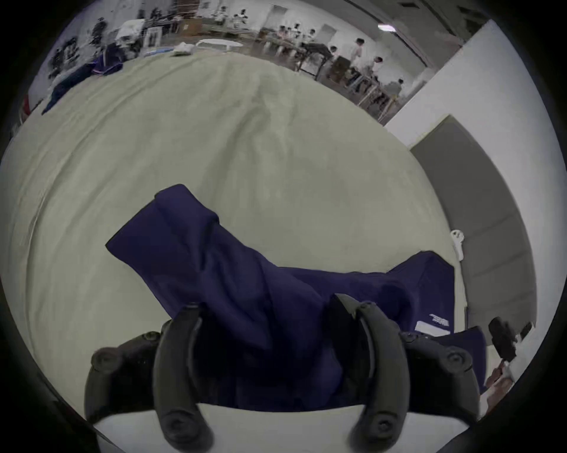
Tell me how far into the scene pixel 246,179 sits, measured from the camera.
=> Roughly 15 cm
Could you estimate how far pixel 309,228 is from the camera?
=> Roughly 16 cm
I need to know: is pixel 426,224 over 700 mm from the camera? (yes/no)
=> No
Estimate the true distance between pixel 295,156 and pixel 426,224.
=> Roughly 36 cm
